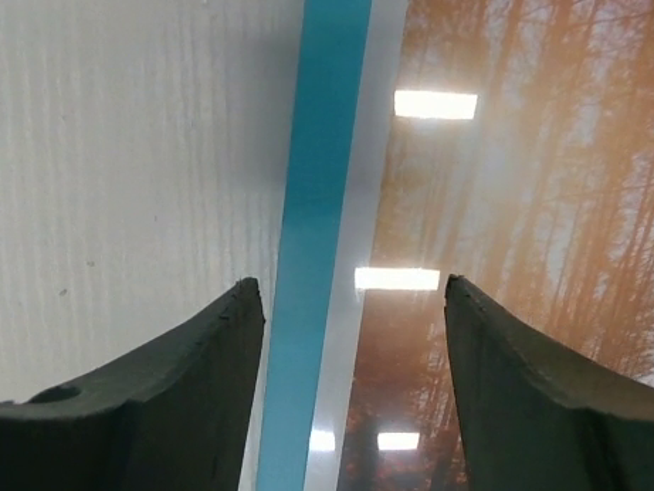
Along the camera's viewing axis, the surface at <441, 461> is 246 millimetres out.
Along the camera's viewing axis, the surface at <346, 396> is 233 millimetres out.
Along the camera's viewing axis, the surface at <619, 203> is 203 millimetres out.
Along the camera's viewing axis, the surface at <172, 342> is 100 millimetres out.
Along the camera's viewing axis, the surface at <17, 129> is 189 millimetres out.
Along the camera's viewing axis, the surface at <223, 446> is 109 millimetres out.
